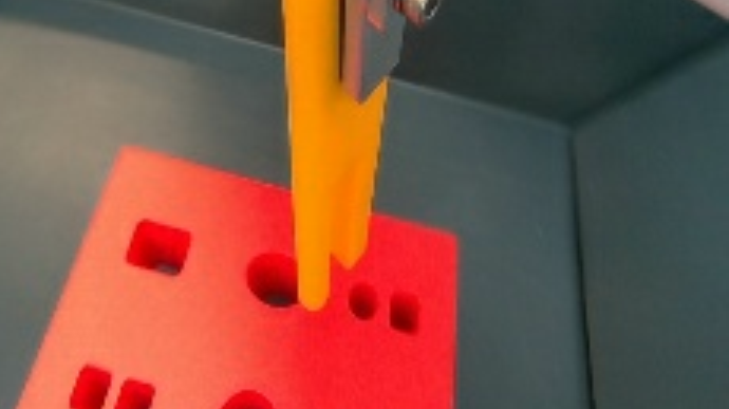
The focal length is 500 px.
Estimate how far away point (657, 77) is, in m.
0.379
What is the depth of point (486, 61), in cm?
41.7
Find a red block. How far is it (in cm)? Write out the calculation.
Pixel: (179, 324)
Edges: (42, 350), (454, 350)
Span in pixels = 454 − 42 = 412 px
Actual span ≈ 23.3 cm
Distance from the camera = focal length × actual span / span in pixels = 500 × 23.3 / 412 = 28.3 cm
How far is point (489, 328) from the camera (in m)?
0.346
